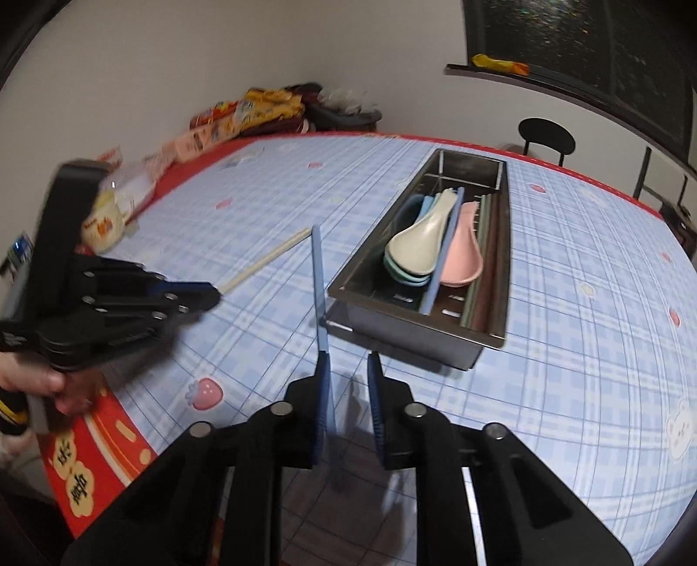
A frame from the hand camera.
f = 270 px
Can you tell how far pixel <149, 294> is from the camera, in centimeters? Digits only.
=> 16.1
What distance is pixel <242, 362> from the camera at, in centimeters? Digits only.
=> 16.7
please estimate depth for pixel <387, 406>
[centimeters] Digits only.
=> 8.5
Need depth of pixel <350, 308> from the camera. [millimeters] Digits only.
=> 154
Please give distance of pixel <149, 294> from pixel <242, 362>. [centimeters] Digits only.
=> 9.0
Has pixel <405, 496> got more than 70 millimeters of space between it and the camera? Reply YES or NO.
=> YES
